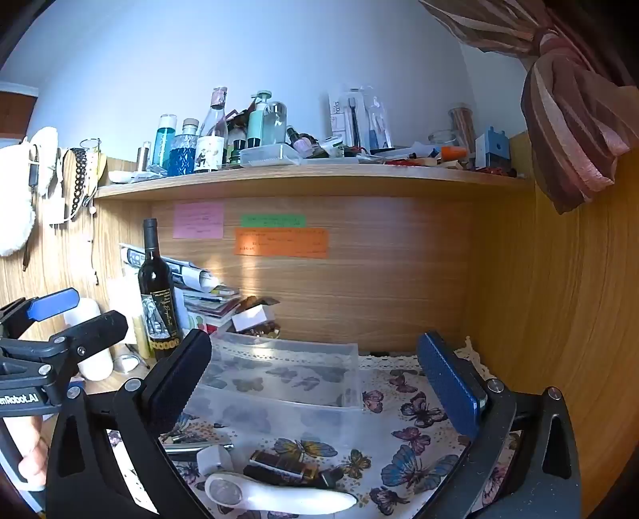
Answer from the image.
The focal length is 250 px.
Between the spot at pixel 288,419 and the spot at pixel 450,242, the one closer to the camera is the spot at pixel 288,419.
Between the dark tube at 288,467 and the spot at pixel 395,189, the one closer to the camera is the dark tube at 288,467.
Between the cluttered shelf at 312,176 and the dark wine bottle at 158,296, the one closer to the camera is the cluttered shelf.
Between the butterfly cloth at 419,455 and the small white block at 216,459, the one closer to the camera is the small white block.
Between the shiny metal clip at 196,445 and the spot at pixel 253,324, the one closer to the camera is the shiny metal clip at 196,445.
